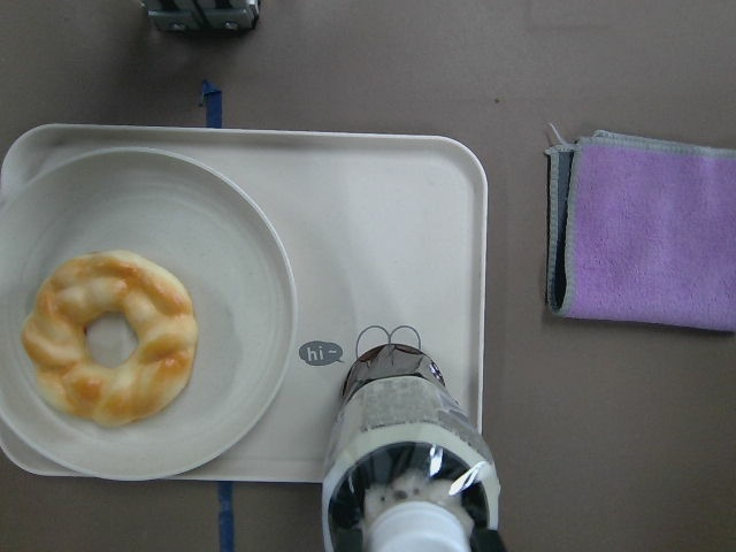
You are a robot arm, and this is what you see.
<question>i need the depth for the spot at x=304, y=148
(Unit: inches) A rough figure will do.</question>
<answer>Roughly 14 in</answer>
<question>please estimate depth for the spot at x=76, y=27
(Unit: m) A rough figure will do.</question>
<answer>Roughly 0.35 m</answer>
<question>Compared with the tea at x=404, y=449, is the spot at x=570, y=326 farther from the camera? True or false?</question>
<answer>True</answer>
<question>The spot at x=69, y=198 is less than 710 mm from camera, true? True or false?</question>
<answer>True</answer>
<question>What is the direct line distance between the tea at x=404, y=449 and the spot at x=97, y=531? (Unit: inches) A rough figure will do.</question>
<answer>Roughly 11 in</answer>
